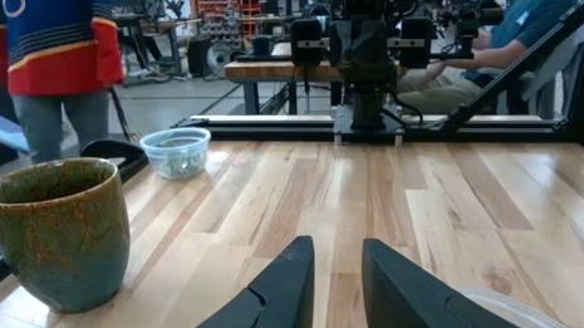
The physical length of the green-brown mug seen at (55, 209) comes to roughly thirteen centimetres.
Judging by eye, the green-brown mug seen at (55, 209) is twenty-nine centimetres from the camera.
